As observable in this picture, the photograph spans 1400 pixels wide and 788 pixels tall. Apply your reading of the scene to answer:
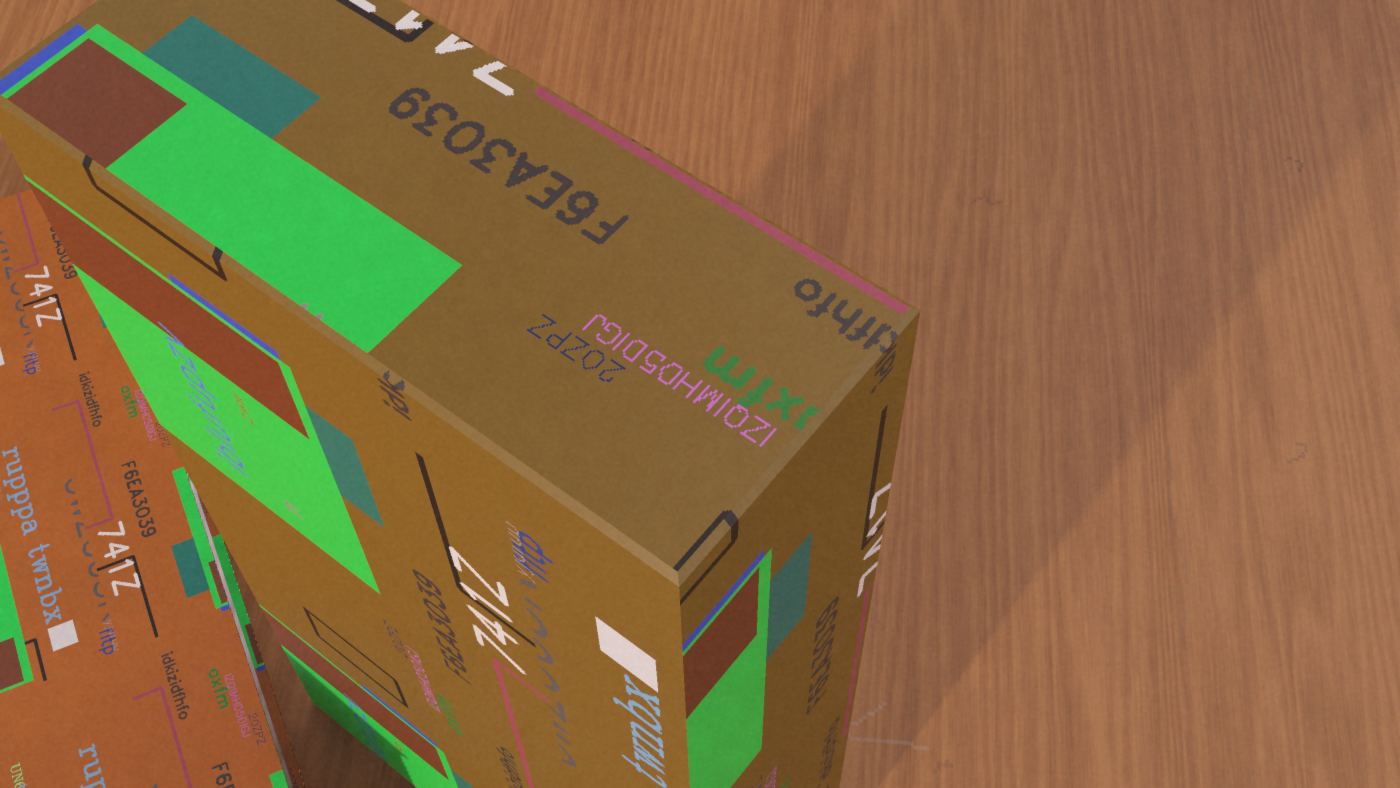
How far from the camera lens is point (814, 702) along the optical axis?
22.3 centimetres

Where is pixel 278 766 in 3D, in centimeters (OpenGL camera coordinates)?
(-7.4, -6.6, -29.0)

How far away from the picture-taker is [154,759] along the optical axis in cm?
29.1

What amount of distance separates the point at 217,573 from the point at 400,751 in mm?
49

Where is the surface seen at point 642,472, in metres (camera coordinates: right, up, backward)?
(-0.005, -0.007, -0.152)

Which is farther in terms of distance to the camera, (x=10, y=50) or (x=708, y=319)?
(x=10, y=50)

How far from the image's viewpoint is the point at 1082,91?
41.3 centimetres

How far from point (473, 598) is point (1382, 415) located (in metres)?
0.243

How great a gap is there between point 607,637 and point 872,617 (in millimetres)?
172

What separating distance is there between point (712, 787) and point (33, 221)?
231mm

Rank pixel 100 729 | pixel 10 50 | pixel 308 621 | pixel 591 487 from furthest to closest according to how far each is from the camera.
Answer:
pixel 10 50
pixel 100 729
pixel 308 621
pixel 591 487

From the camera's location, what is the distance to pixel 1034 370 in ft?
1.207

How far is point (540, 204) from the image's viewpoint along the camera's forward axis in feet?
0.555

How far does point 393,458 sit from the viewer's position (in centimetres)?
17.5

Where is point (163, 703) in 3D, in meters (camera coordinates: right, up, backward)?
(-0.097, -0.056, -0.296)

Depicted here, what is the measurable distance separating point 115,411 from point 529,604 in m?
0.181

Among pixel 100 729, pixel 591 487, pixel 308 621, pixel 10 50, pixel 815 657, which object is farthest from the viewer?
pixel 10 50

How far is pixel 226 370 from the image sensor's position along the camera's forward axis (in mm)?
194

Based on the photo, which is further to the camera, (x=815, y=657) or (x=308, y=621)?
(x=308, y=621)

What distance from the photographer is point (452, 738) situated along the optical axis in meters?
0.260

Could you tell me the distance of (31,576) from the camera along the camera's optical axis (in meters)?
0.311

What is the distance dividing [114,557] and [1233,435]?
233mm

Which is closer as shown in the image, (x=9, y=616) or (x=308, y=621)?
(x=308, y=621)
